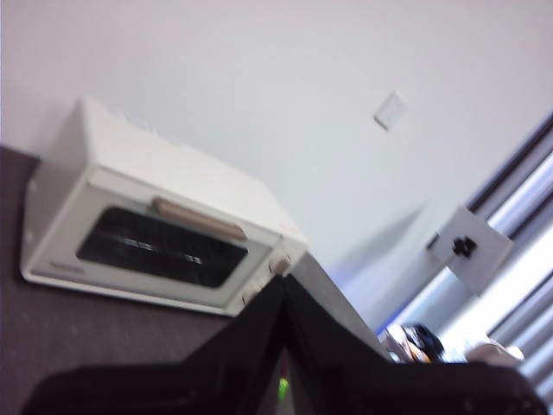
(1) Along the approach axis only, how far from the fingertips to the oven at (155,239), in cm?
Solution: 35.3
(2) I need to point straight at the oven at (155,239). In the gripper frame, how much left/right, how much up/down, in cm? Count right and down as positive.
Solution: [-16.5, 14.3]
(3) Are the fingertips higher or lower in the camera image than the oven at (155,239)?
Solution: lower
